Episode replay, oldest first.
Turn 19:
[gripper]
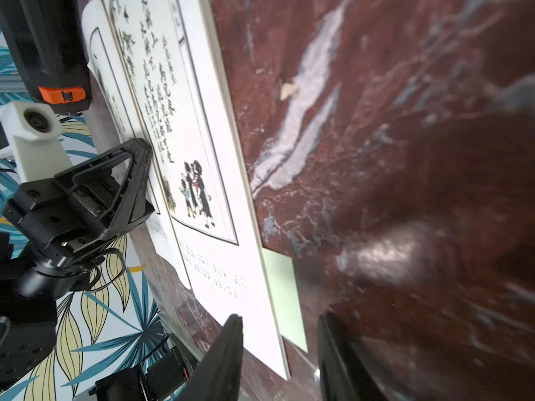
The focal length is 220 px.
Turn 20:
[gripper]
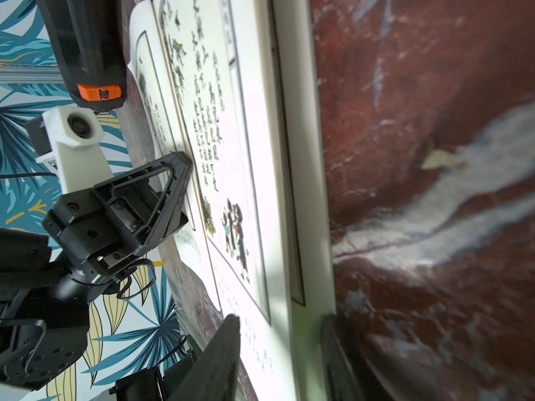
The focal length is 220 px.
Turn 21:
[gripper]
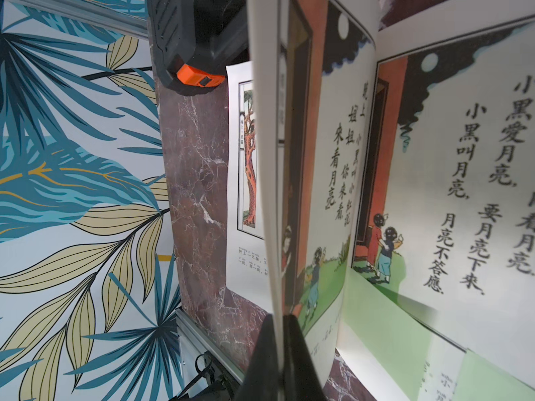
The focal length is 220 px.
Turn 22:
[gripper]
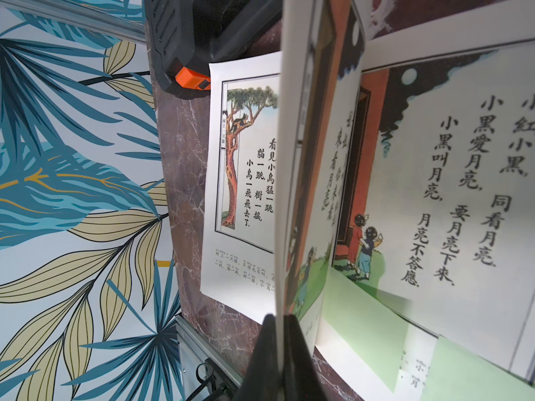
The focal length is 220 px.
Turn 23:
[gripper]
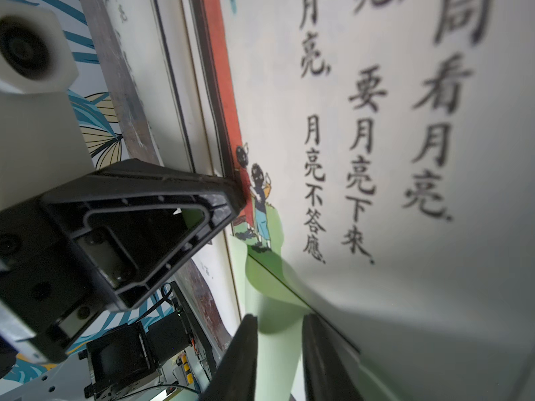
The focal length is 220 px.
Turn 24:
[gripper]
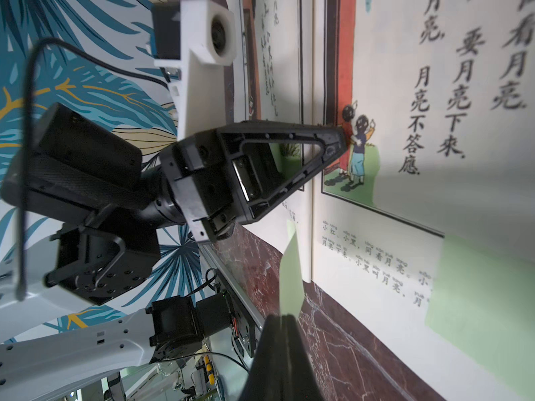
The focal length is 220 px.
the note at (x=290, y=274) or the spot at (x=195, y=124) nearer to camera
Should be the note at (x=290, y=274).
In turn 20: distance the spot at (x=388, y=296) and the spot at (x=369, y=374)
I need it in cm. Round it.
Somewhere around 2 cm.
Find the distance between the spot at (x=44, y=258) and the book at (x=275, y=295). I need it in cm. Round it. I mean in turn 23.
~10 cm
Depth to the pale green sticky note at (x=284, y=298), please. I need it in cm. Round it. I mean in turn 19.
Its depth is about 12 cm.
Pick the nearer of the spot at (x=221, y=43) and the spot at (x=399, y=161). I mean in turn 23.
The spot at (x=399, y=161) is the nearer one.
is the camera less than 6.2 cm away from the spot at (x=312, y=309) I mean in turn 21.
nope
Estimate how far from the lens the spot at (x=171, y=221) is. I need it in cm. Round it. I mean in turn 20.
Its depth is about 22 cm.
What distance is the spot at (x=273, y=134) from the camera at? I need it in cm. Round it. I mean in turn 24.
Approximately 14 cm.
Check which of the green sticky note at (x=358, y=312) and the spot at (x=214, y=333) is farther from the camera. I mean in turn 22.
That's the spot at (x=214, y=333).
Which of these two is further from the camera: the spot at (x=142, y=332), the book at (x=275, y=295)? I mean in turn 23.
The spot at (x=142, y=332) is more distant.
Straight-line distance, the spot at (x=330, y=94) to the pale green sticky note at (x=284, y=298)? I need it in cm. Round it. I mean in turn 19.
Somewhere around 9 cm.
